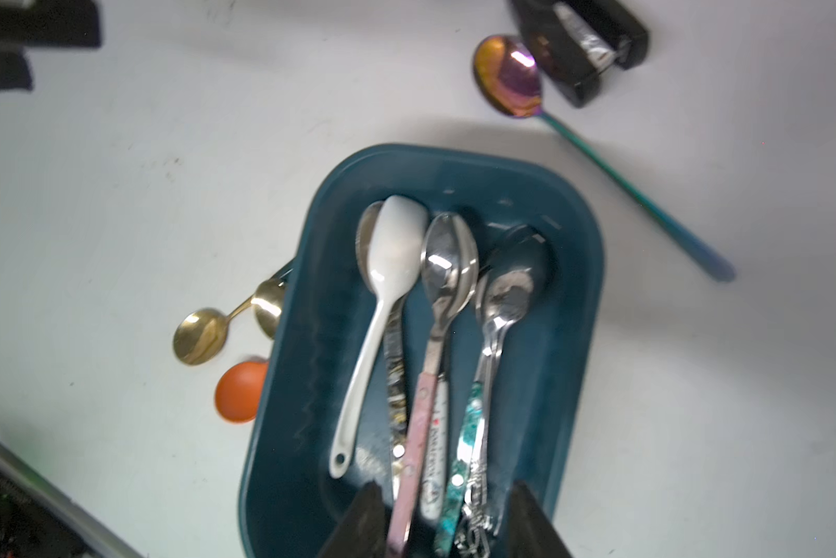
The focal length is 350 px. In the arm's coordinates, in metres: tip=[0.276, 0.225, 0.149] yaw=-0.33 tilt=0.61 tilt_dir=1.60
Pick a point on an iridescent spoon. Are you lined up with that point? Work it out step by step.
Iridescent spoon: at (505, 69)
Where the gripper would land if it went straight down: (483, 411)
Offset right in the picture: about 0.016 m
Offset up in the picture: about 0.212 m
Picture right, in the arm's axes = (cos(yaw), sin(yaw)) = (cos(-0.33), sin(-0.33)) = (0.946, -0.324)
Picture up, in the arm's axes = (-sin(yaw), cos(yaw)) = (0.324, 0.946)
Move = offset right * picture right + offset up * picture up = 0.016 * (0.946, -0.324) + 0.212 * (0.324, 0.946) = (0.084, 0.195) m
New position = tip + move = (0.276, 0.225) + (0.084, 0.195) = (0.360, 0.420) m
Length of the move = sqrt(0.084^2 + 0.195^2) = 0.212 m
Lined up (within 0.02 m)? 0.212 >= 0.02, so no
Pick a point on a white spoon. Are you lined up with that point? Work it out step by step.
White spoon: at (401, 225)
Where the gripper would land if it went straight down: (483, 411)
Offset right in the picture: about -0.052 m
Offset up in the picture: about 0.110 m
Picture right, in the arm's axes = (cos(yaw), sin(yaw)) = (cos(-0.33), sin(-0.33)) = (0.946, -0.324)
Picture up, in the arm's axes = (-sin(yaw), cos(yaw)) = (0.324, 0.946)
Move = offset right * picture right + offset up * picture up = -0.052 * (0.946, -0.324) + 0.110 * (0.324, 0.946) = (-0.014, 0.121) m
New position = tip + move = (0.276, 0.225) + (-0.014, 0.121) = (0.262, 0.346) m
Length of the move = sqrt((-0.014)^2 + 0.121^2) = 0.122 m
Lined up (within 0.02 m)? 0.122 >= 0.02, so no
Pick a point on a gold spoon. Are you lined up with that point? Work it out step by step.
Gold spoon: at (200, 336)
Where the gripper would land if it went straight down: (483, 411)
Offset right in the picture: about -0.232 m
Offset up in the picture: about 0.042 m
Picture right, in the arm's axes = (cos(yaw), sin(yaw)) = (cos(-0.33), sin(-0.33)) = (0.946, -0.324)
Picture up, in the arm's axes = (-sin(yaw), cos(yaw)) = (0.324, 0.946)
Move = offset right * picture right + offset up * picture up = -0.232 * (0.946, -0.324) + 0.042 * (0.324, 0.946) = (-0.206, 0.115) m
New position = tip + move = (0.276, 0.225) + (-0.206, 0.115) = (0.070, 0.340) m
Length of the move = sqrt((-0.206)^2 + 0.115^2) = 0.236 m
Lined up (within 0.02 m)? 0.236 >= 0.02, so no
